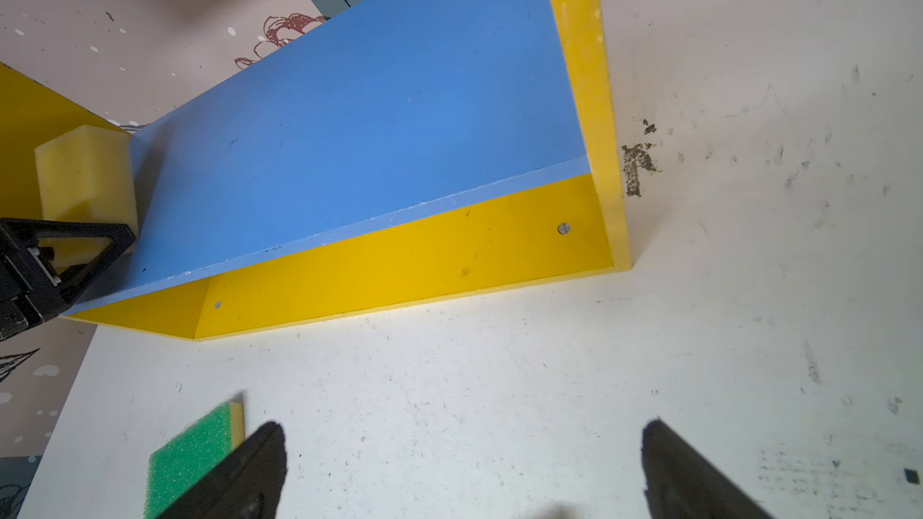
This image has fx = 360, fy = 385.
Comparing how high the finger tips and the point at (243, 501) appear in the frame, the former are higher.
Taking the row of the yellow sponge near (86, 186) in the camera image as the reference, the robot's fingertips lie below it.
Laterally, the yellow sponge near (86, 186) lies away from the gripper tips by 299 millimeters to the left.
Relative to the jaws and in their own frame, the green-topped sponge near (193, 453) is 265 millimeters to the left, 255 millimeters down and 167 millimeters forward.
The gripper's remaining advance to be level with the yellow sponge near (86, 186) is 214 millimeters.
